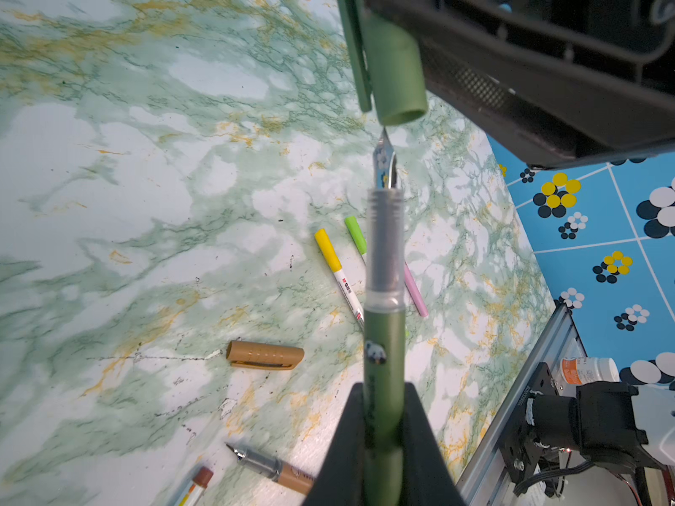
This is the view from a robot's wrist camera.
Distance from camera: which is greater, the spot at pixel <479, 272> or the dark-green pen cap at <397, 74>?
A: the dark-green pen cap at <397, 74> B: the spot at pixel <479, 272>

B

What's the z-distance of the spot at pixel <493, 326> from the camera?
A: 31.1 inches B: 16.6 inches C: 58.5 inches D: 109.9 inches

B

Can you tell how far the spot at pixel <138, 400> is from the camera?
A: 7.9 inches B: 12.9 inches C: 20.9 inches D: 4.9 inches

A

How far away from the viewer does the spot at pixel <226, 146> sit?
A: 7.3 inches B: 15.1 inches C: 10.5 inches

C

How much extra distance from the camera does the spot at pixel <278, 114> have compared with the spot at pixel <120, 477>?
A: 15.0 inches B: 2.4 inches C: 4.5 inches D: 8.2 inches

C

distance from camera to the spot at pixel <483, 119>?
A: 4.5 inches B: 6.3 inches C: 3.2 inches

C

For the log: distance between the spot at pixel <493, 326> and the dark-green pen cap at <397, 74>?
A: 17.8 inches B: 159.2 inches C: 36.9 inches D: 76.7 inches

A

